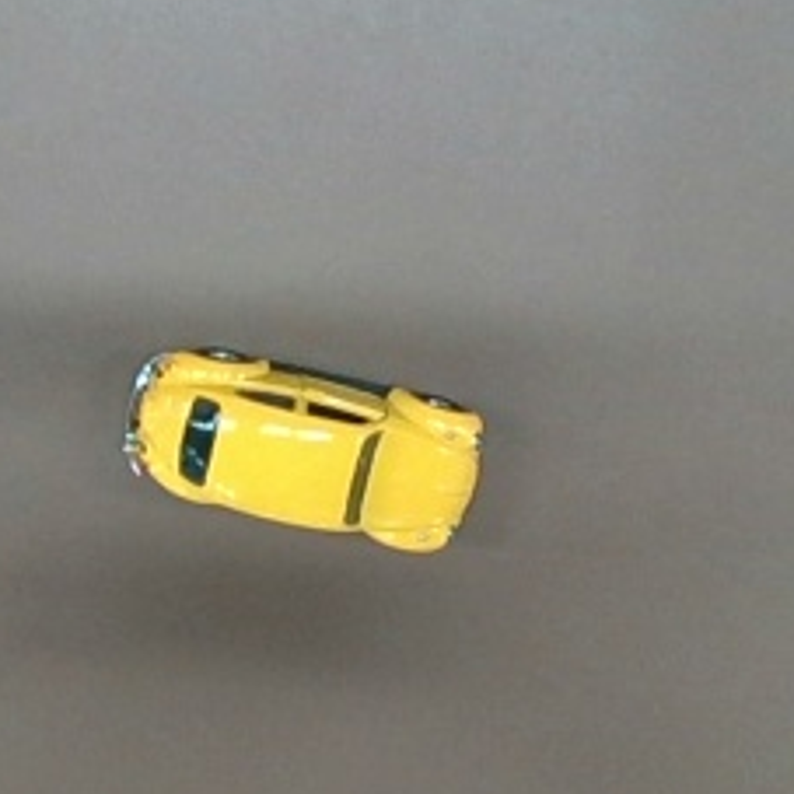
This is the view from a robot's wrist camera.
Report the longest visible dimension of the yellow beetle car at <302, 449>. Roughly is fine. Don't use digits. Eleven centimetres
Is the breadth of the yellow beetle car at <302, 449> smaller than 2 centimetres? No
